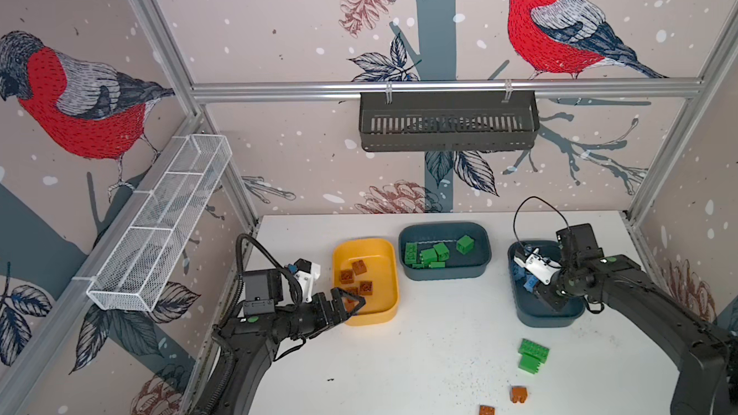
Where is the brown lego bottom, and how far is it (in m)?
(487, 414), 0.840 m
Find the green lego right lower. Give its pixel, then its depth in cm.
(528, 363), 92.6 cm
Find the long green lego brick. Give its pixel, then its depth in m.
(411, 248), 1.144 m
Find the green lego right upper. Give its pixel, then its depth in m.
(533, 349), 0.942 m
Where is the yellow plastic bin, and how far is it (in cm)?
(368, 267), 111.6 cm
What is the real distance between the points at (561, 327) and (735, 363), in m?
0.506
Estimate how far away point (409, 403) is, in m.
0.877
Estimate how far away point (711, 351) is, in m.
0.466
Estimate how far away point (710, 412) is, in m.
0.459
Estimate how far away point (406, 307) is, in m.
1.038
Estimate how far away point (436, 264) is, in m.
1.103
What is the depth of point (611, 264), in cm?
65.6
